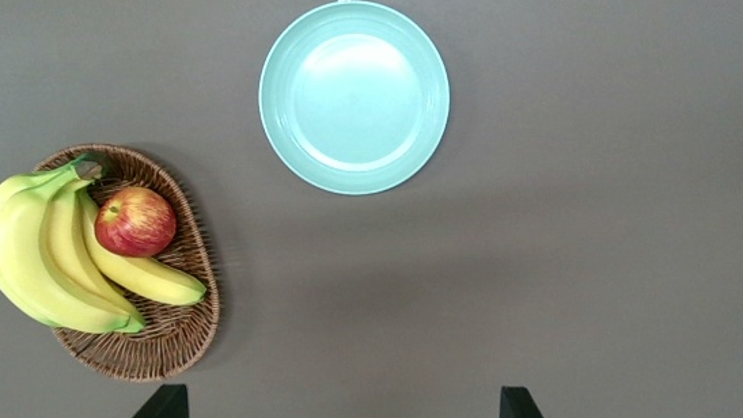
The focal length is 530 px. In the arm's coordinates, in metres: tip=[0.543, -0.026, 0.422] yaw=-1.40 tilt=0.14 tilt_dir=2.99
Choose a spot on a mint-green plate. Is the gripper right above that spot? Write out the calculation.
Mint-green plate: pixel (355, 95)
Where the gripper would land: (386, 170)
Gap right in the image ~ -0.032 m
Gap up in the image ~ 0.081 m
Image right, in the arm's axes = (cos(yaw), sin(yaw)) = (cos(-1.40), sin(-1.40)) = (0.170, -0.985)
Image up, in the arm's axes = (-sin(yaw), cos(yaw)) = (0.985, 0.170)
Move = gap right * image right + gap up * image up = -0.032 * (0.170, -0.985) + 0.081 * (0.985, 0.170) = (0.074, 0.045) m
Goal = tip + move = (0.543, -0.026) + (0.074, 0.045) = (0.617, 0.019) m
Length of the move = sqrt(0.074**2 + 0.045**2) = 0.087 m
Lined up (within 0.02 m)? 0.087 >= 0.02, so no
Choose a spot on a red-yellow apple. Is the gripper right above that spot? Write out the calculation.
Red-yellow apple: pixel (135, 220)
Where the gripper would land: (386, 170)
Gap right in the image ~ -0.254 m
Gap up in the image ~ -0.038 m
Image right, in the arm's axes = (cos(yaw), sin(yaw)) = (cos(-1.40), sin(-1.40)) = (0.170, -0.985)
Image up, in the arm's axes = (-sin(yaw), cos(yaw)) = (0.985, 0.170)
Move = gap right * image right + gap up * image up = -0.254 * (0.170, -0.985) + (-0.038) * (0.985, 0.170) = (-0.081, 0.244) m
Goal = tip + move = (0.543, -0.026) + (-0.081, 0.244) = (0.462, 0.218) m
Length of the move = sqrt((-0.081)**2 + 0.244**2) = 0.257 m
Lined up (within 0.02 m)? 0.257 >= 0.02, so no
